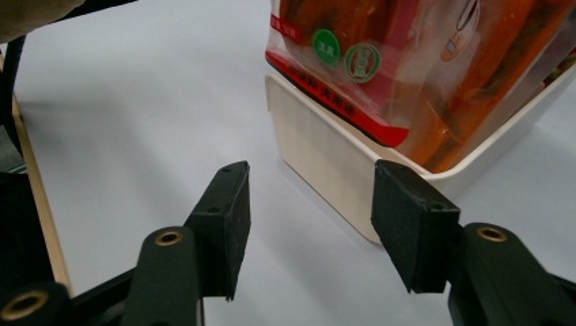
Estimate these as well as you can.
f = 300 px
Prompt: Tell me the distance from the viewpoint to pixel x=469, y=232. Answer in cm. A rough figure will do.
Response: About 6 cm.

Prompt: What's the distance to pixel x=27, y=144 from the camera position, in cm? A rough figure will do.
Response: It's roughly 30 cm from the lens.

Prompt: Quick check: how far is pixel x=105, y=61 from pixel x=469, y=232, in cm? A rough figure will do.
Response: The distance is about 47 cm.

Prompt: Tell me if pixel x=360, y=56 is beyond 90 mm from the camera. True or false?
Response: True

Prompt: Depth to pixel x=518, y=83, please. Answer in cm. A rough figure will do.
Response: 14 cm, roughly.

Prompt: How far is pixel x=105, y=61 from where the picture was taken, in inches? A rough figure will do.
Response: Approximately 16 in.

